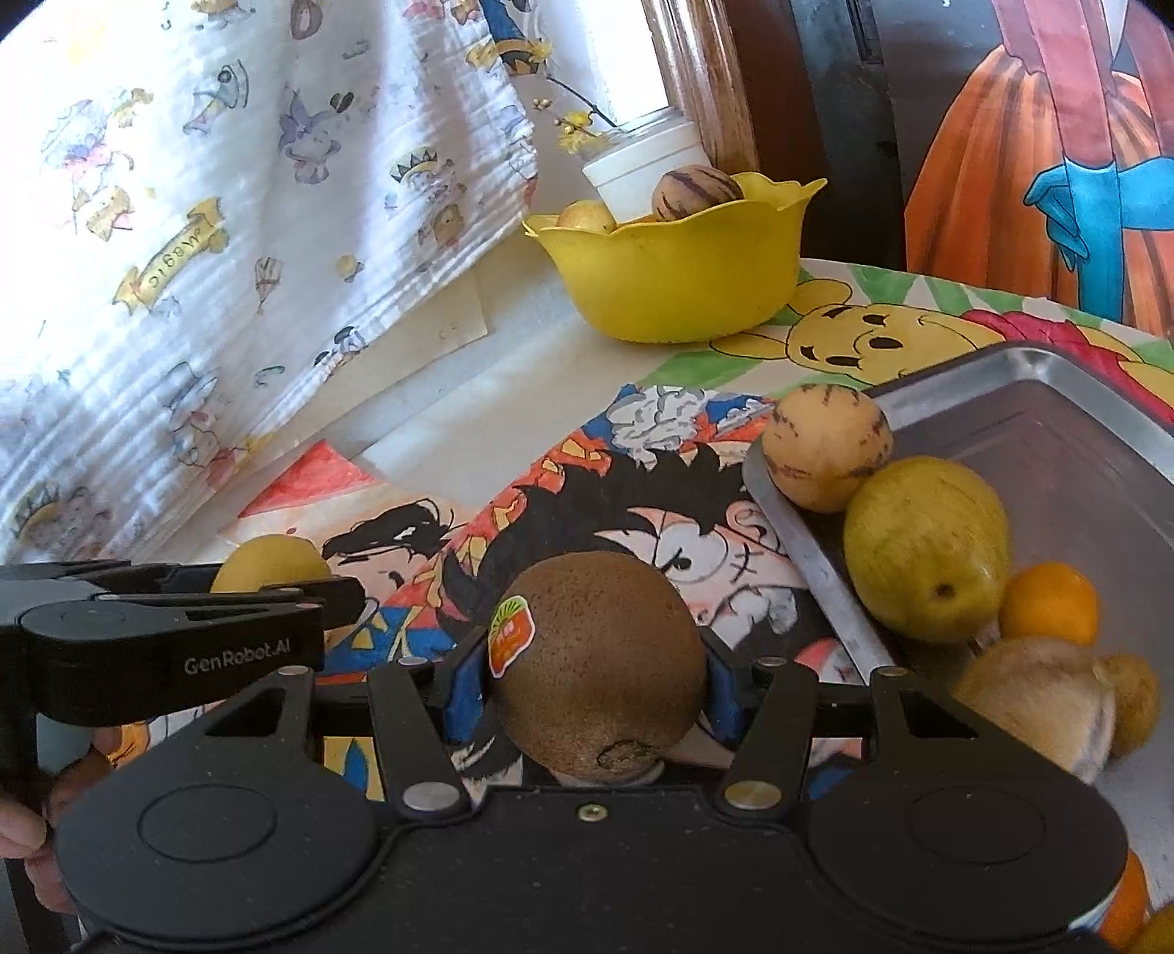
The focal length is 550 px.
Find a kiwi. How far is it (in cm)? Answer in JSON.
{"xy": [605, 687], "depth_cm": 10.5}
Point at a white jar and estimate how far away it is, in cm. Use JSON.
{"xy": [625, 160], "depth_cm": 29.5}
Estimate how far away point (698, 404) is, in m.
0.291
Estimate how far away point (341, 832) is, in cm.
4.6
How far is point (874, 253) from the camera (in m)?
0.580
